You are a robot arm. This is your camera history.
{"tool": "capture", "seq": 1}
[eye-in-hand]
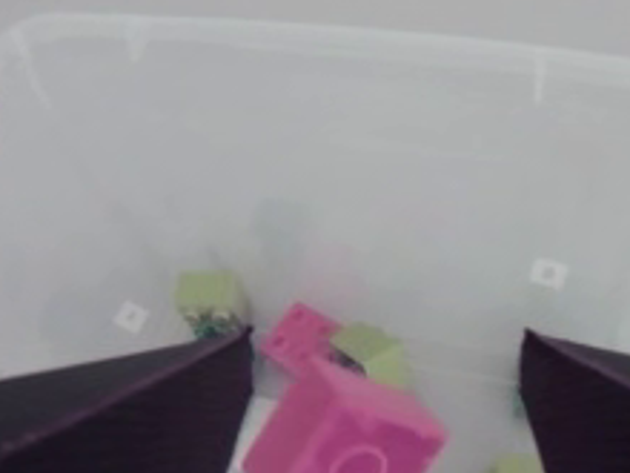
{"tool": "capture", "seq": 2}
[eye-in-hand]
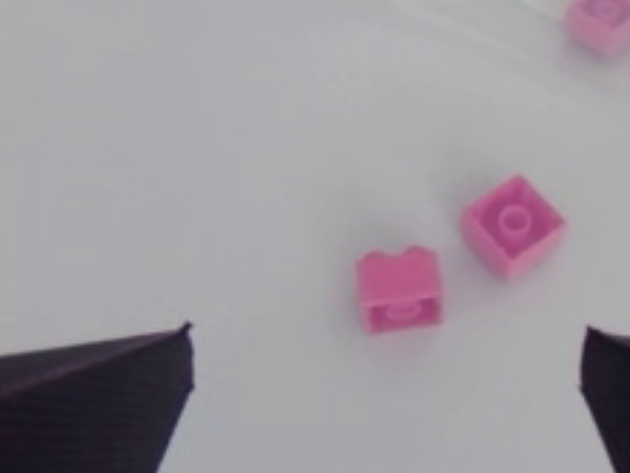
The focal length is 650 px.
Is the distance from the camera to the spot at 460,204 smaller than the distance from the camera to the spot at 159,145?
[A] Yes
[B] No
A

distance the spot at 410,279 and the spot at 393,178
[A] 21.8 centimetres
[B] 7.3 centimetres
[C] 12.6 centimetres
B

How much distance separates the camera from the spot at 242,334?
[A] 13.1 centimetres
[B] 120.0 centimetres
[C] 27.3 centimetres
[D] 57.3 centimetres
C

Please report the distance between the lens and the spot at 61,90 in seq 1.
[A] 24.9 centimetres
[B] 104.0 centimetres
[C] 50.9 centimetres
A

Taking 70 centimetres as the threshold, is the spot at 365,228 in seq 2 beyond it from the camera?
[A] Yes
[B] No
B

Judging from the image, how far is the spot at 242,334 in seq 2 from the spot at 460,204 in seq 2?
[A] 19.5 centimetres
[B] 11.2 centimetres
B

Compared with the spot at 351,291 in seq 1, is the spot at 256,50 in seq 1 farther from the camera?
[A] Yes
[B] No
B

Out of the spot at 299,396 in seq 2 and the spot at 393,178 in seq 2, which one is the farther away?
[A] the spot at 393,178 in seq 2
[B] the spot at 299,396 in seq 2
A

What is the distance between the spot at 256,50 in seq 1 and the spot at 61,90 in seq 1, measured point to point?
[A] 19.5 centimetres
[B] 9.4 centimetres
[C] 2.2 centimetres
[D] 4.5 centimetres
B

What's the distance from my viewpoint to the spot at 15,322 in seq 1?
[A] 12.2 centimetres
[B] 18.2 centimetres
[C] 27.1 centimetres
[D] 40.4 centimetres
C

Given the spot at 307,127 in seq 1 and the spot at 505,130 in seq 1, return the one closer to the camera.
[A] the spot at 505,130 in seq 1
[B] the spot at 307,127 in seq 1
A

